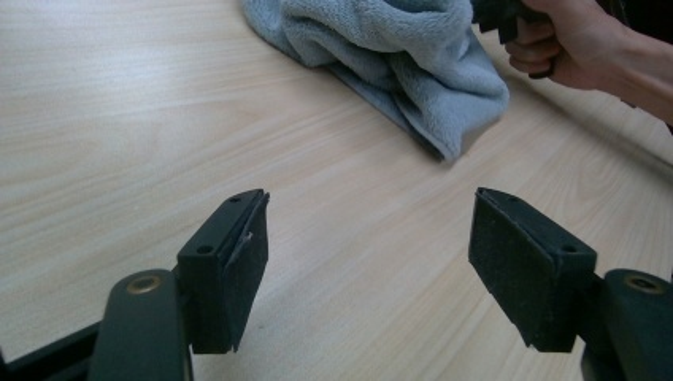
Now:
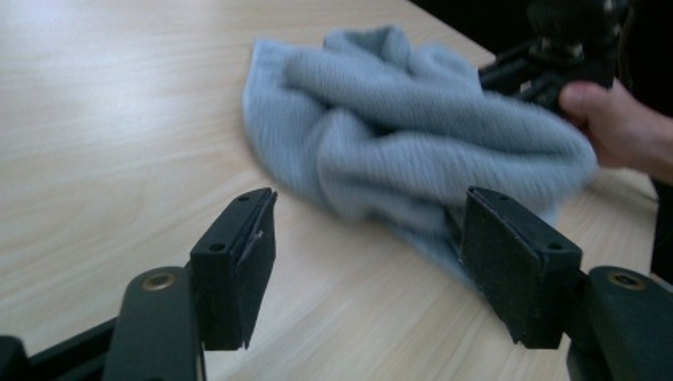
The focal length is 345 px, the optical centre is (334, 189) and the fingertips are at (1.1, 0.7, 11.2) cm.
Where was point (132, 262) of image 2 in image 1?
[147, 200]
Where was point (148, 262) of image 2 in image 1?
[163, 201]
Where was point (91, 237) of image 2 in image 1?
[105, 175]
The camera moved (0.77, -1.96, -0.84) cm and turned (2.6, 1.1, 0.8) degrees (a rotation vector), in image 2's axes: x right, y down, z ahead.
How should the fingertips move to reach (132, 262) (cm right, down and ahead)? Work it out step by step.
In image 1: (147, 200)
Lens distortion: small
With the camera's turn undone = (147, 200) rotated by (-2.6, -1.1, -0.8) degrees = (138, 219)
Disparity in y = 219 - 262 = -43 px
Pixels from centre = 219 - 189 = 30 px
Depth = (focal length * move down - pixels from centre * move ahead) / disparity = (345 * (-1.96) - 30 * (-0.84)) / (-43) = (-676.2 - (-25.2)) / (-43) = -651 / (-43) = 15.1 cm
Right of the camera = (x - centre x) * depth / focal length = (132 - 334) * 15.1 / 345 = -8.8 cm
Down from the camera = (y - centre y) * depth / focal length = (262 - 189) * 15.1 / 345 = 3.2 cm
From the fingertips = (right, down, depth) - fingertips = (-8.8, 3.2, 15.1) - (1.1, 0.7, 11.2) = (-9.9, 2.5, 3.9) cm
Between the fingers? no
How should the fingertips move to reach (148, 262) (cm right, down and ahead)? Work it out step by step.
In image 1: (163, 201)
Lens distortion: small
With the camera's turn undone = (163, 201) rotated by (-2.6, -1.1, -0.8) degrees = (154, 219)
Disparity in y = 219 - 262 = -43 px
Pixels from centre = 219 - 189 = 30 px
Depth = (focal length * move down - pixels from centre * move ahead) / disparity = (345 * (-1.96) - 30 * (-0.84)) / (-43) = (-676.2 - (-25.2)) / (-43) = -651 / (-43) = 15.1 cm
Right of the camera = (x - centre x) * depth / focal length = (148 - 334) * 15.1 / 345 = -8.1 cm
Down from the camera = (y - centre y) * depth / focal length = (262 - 189) * 15.1 / 345 = 3.2 cm
From the fingertips = (right, down, depth) - fingertips = (-8.1, 3.2, 15.1) - (1.1, 0.7, 11.2) = (-9.2, 2.5, 3.9) cm
Between the fingers? no
